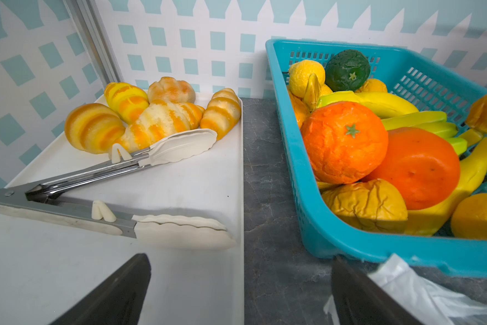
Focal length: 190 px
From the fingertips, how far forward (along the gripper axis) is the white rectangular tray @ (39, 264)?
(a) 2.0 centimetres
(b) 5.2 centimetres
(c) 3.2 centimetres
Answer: b
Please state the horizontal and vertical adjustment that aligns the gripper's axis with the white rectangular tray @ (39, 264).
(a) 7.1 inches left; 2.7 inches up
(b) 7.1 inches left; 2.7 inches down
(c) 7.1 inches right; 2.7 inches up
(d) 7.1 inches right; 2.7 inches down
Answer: b
